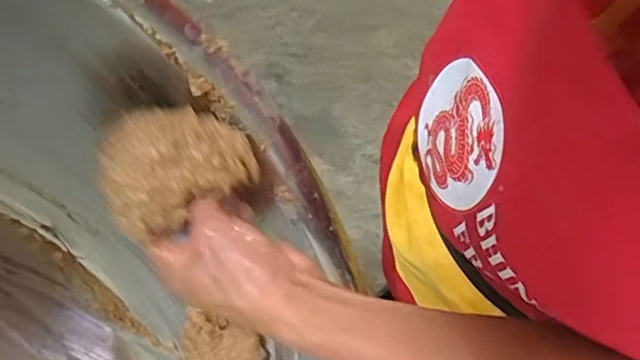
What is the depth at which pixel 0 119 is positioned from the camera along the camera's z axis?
14.14 inches

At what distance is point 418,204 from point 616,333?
9.41 inches

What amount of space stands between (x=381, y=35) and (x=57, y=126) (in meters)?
1.454

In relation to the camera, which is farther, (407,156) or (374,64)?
(374,64)

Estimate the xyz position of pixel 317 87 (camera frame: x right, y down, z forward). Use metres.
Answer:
(-0.006, -0.278, 1.616)

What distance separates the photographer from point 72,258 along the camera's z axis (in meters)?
0.432

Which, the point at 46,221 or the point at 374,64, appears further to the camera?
the point at 374,64

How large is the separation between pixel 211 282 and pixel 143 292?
15.5cm

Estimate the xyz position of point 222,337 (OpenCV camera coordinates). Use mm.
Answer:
(-78, 127, 439)

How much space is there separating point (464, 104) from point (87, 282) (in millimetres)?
326

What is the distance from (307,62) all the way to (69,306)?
133.2 centimetres

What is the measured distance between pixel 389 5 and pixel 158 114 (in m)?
1.607

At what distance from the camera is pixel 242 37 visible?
1.695 meters

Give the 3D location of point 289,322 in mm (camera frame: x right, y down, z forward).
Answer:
(-18, 84, 319)

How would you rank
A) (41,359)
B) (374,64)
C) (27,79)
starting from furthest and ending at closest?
(374,64) > (41,359) > (27,79)

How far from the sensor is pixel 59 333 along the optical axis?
41.9 centimetres

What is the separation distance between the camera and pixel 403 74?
1.626 meters

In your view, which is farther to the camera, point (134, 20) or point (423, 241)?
point (423, 241)

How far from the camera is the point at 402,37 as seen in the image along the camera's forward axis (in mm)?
1696

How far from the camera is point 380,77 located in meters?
1.618

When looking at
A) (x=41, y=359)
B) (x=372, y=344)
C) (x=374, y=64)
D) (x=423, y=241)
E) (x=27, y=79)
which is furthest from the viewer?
(x=374, y=64)

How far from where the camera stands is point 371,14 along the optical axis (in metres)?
1.799

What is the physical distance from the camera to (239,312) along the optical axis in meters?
0.329
